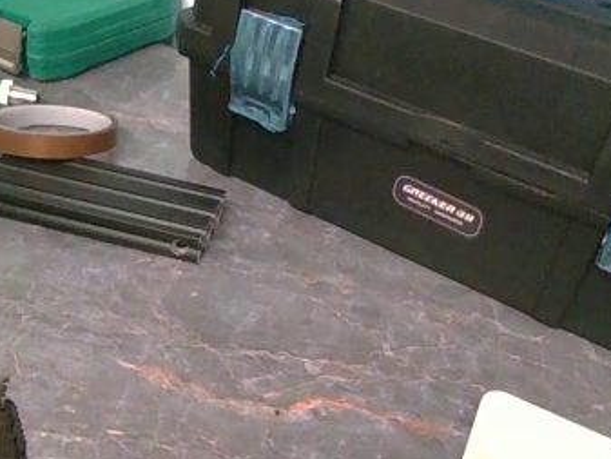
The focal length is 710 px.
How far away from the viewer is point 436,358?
1.342ft

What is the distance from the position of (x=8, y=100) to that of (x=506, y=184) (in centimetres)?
38.6

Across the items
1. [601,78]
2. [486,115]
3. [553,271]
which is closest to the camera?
[601,78]

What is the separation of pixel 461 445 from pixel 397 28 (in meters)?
0.226

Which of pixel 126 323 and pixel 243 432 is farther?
pixel 126 323

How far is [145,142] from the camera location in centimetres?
54.9

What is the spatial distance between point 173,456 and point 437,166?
0.710 feet

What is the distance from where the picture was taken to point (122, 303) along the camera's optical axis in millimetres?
407

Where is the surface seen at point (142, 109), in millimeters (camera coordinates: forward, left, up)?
(588, 136, 101)

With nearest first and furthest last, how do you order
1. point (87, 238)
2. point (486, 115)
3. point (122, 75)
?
point (486, 115)
point (87, 238)
point (122, 75)

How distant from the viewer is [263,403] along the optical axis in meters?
0.366

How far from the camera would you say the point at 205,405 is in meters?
0.360

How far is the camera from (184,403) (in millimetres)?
360

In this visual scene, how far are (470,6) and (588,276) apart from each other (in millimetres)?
169

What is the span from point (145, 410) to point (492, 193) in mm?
223

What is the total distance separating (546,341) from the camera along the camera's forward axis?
43.2 centimetres

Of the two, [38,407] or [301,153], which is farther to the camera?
[301,153]

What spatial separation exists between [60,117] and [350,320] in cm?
28.0

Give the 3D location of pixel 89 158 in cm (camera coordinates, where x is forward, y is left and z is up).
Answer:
(48.7, 14.8, 4.9)

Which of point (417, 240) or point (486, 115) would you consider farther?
point (417, 240)

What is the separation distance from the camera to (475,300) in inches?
17.88

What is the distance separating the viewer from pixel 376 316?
0.430 meters

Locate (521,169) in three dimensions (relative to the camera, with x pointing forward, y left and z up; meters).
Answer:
(0.383, -0.119, 0.033)
